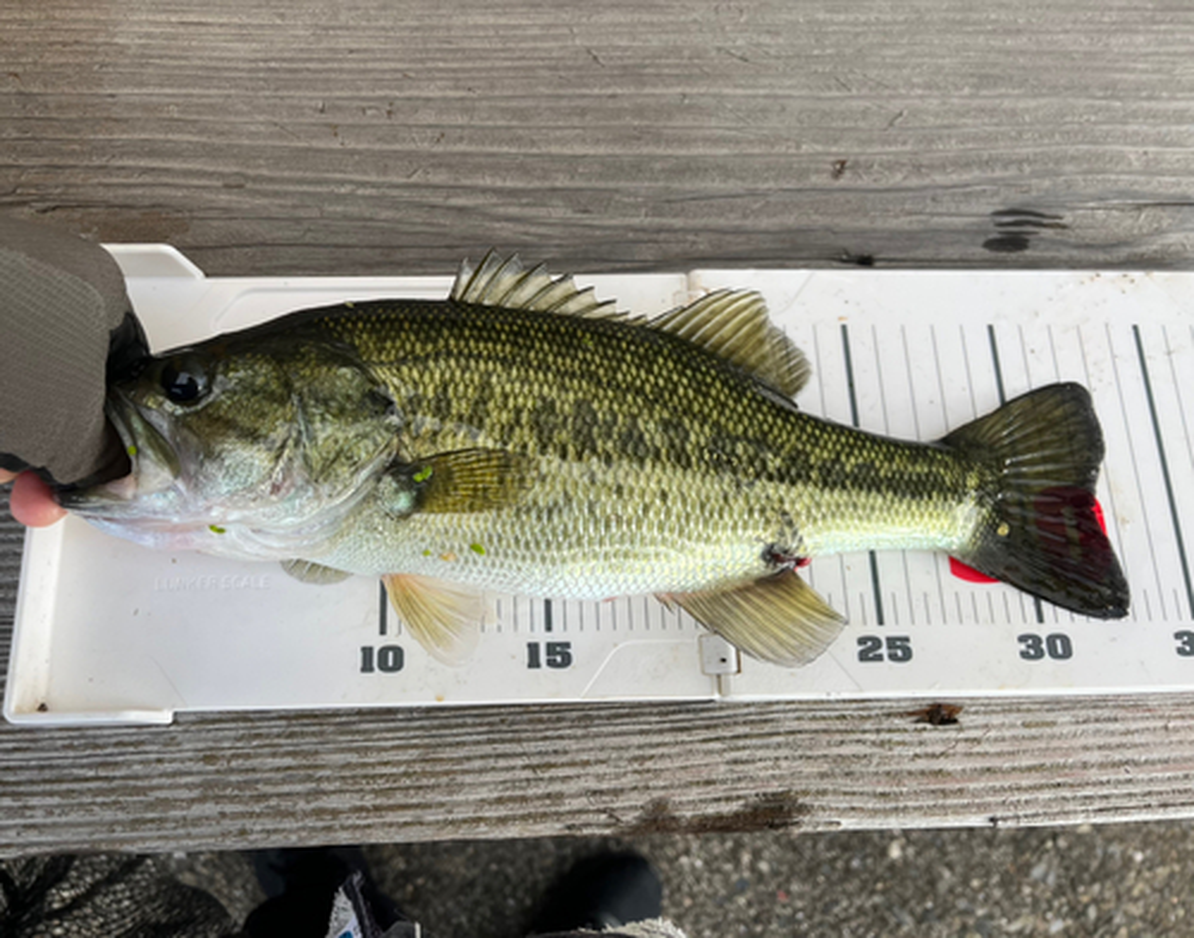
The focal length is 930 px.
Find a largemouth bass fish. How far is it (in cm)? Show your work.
Pixel: (583, 464)
Edge pixels: (118, 428), (1092, 507)
Size in pixels = sqrt((1092 - 118)^2 + (507 - 428)^2) = 977 px
Physical size ≈ 30.5 cm
Distance from the camera = focal length * physical size / size in pixels = 930 * 30.5 / 977 = 29.0 cm
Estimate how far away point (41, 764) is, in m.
0.33
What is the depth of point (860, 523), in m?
0.31
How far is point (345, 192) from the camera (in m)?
0.38
